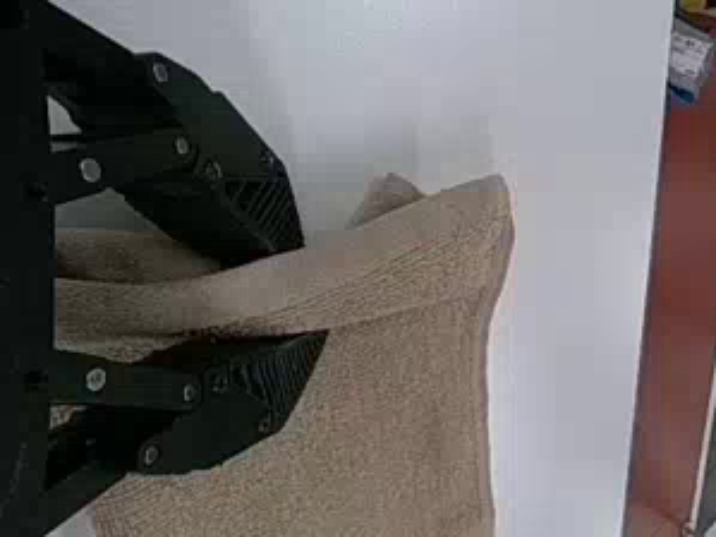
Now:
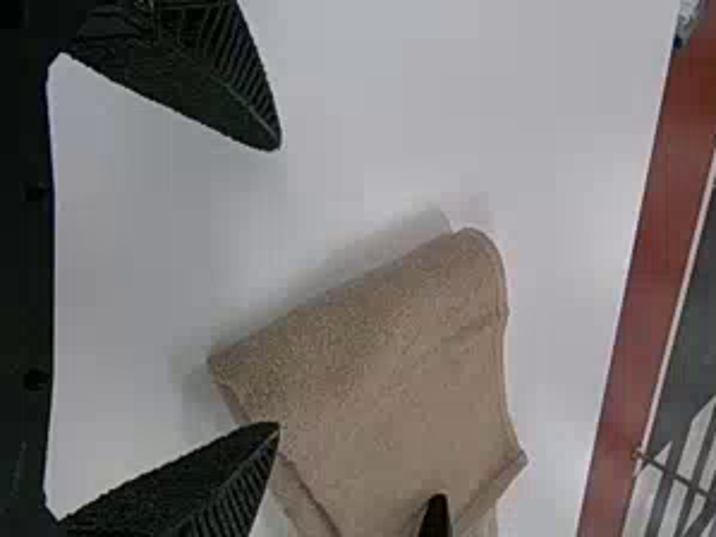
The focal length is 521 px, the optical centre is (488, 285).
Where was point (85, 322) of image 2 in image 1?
out of view
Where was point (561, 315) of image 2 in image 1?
[538, 508]
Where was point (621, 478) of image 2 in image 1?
out of view
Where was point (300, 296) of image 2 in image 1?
out of view
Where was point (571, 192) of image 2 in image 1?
[531, 353]
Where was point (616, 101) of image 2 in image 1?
[588, 219]
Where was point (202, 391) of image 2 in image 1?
out of view
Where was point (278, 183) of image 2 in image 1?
out of view
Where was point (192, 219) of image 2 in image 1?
out of view
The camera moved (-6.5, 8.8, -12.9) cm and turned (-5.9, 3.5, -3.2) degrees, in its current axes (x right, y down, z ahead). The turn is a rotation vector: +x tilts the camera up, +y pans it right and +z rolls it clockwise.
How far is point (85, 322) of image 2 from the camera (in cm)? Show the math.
Match in image 1: out of view, so can't triangulate
Estimated depth ≈ 21.6 cm
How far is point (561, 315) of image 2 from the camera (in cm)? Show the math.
Match in image 1: (538, 508)
Lens distortion: small
Without the rotation = (538, 508) rotated by (5.9, -3.5, 3.2) degrees = (494, 448)
Shift in y = 448 - 315 = 133 px
Pixels from centre = 448 - 285 = 163 px
Depth = (focal length * move down - pixels from centre * move ahead) / shift = (521 * 8.8 - 163 * (-12.9)) / 133 = (4584.8 - (-2102.7)) / 133 = 6687.5 / 133 = 50.3 cm
